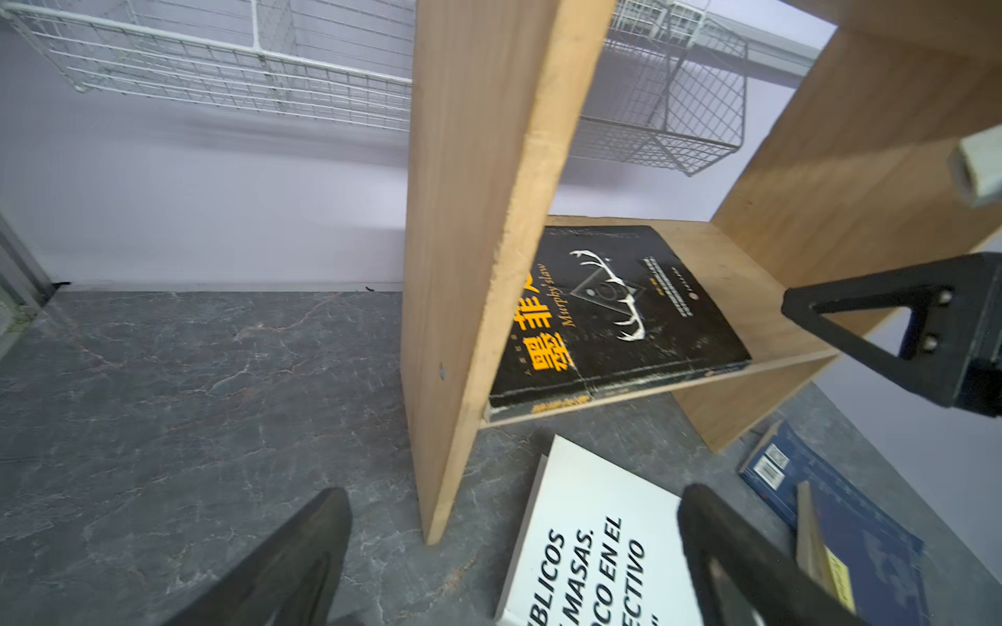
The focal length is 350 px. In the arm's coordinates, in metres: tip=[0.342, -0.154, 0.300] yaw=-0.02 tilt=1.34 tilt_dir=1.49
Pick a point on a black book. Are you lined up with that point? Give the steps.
Black book: pixel (621, 327)
Going straight down, the gripper lands: below the picture
Error right in the picture ≈ 0.096 m
Error up in the picture ≈ 0.139 m
Picture right, in the arm's axes = (cos(yaw), sin(yaw)) = (cos(-0.02), sin(-0.02)) = (1.000, -0.020)
Picture up, in the arm's axes = (-sin(yaw), cos(yaw)) = (0.020, 1.000)
Move = error right × picture right + error up × picture up = 0.096 × (1.000, -0.020) + 0.139 × (0.020, 1.000) = (0.099, 0.137) m
Goal = tip + move = (0.342, -0.154) + (0.099, 0.137) = (0.441, -0.017) m
Distance to move = √(0.099² + 0.137²) = 0.169 m
Lined up (within 0.02 m)? 0.169 ≥ 0.02, so no
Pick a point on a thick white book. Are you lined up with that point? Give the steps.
Thick white book: pixel (600, 568)
Going straight down, the gripper lands: below the picture
Error right in the picture ≈ 0.149 m
Error up in the picture ≈ 0.060 m
Picture right, in the arm's axes = (cos(yaw), sin(yaw)) = (cos(-0.02), sin(-0.02)) = (1.000, -0.020)
Picture up, in the arm's axes = (-sin(yaw), cos(yaw)) = (0.020, 1.000)
Move = error right × picture right + error up × picture up = 0.149 × (1.000, -0.020) + 0.060 × (0.020, 1.000) = (0.150, 0.057) m
Goal = tip + move = (0.342, -0.154) + (0.150, 0.057) = (0.492, -0.097) m
Distance to move = √(0.150² + 0.057²) = 0.160 m
Lined up (within 0.02 m)? 0.160 ≥ 0.02, so no
